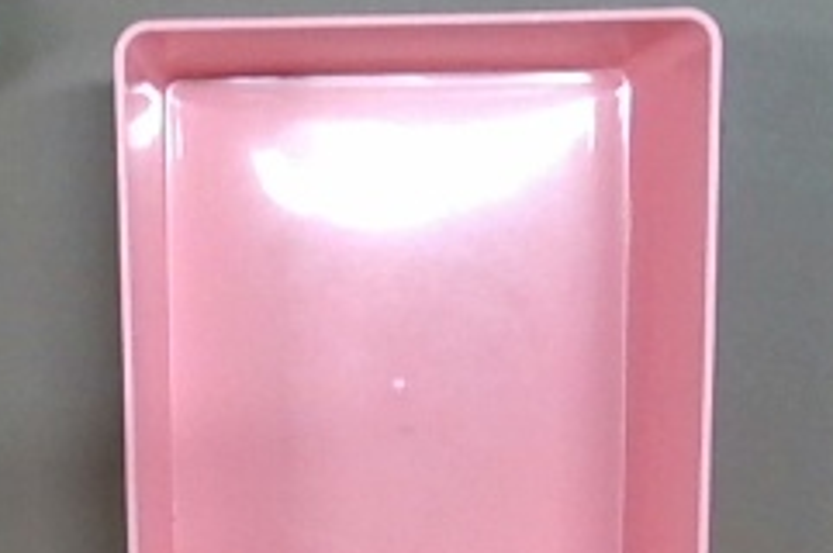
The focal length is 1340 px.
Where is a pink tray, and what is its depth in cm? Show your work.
Location: (416, 240)
Endpoints: (128, 401), (705, 397)
Span in pixels = √((705 - 128)² + (401 - 397)²) = 577 px
Physical span ≈ 24.9 cm
Distance from the camera = focal length · physical span / span in pixels = 1340 · 24.9 / 577 = 57.8 cm
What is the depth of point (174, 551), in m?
0.669
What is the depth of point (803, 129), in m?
0.624
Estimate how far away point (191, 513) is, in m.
0.665
